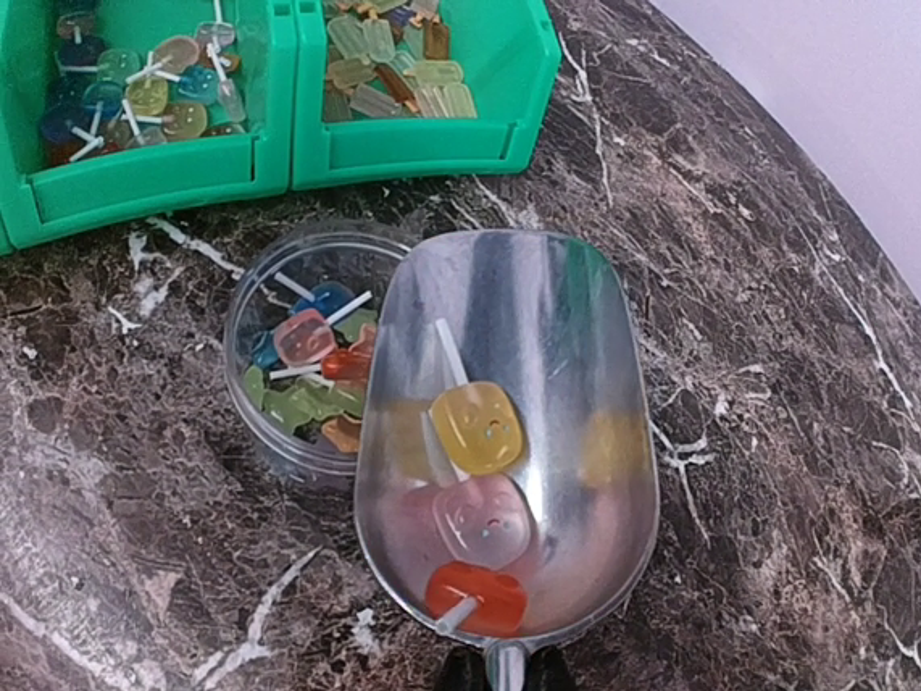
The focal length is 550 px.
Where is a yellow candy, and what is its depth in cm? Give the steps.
Location: (475, 418)
Opposite edges: (458, 387), (499, 470)
Span in the image = sqrt((499 - 458)^2 + (470 - 387)^2) = 93 px
True span ≈ 1.9 cm
Depth = focal length * true span / span in the image = 550 * 1.9 / 93 = 11.2 cm
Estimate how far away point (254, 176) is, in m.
0.20
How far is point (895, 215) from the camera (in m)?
0.43
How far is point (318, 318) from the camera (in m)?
0.19
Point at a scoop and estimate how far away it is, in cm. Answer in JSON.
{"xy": [533, 302], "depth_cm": 12.8}
